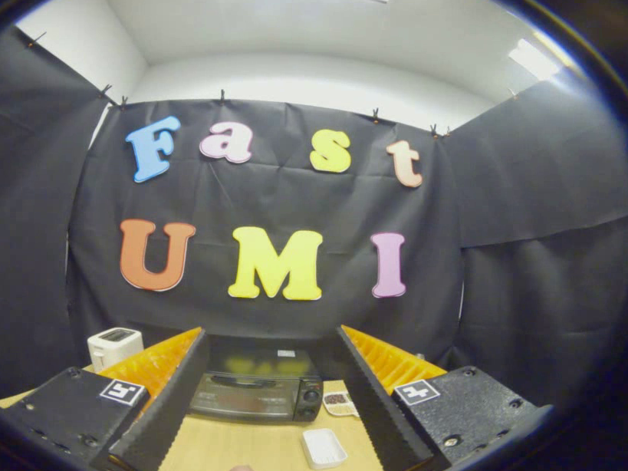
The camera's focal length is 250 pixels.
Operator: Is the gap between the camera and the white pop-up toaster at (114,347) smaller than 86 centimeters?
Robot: Yes.
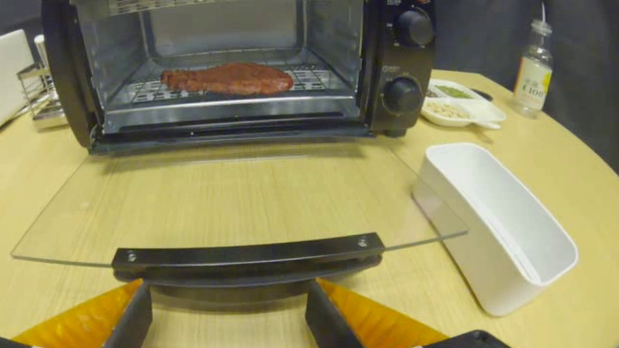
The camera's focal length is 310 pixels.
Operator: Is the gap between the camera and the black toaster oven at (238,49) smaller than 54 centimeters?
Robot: Yes.
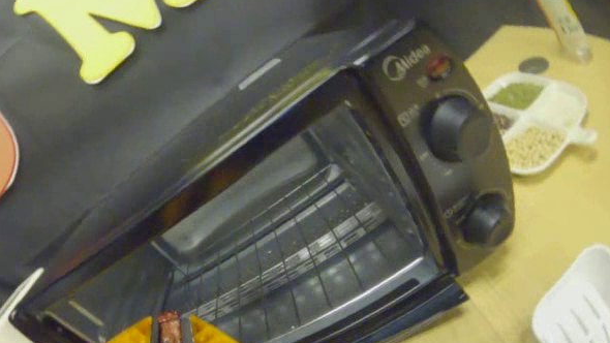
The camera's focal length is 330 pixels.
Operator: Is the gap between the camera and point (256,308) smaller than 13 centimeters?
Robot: No.
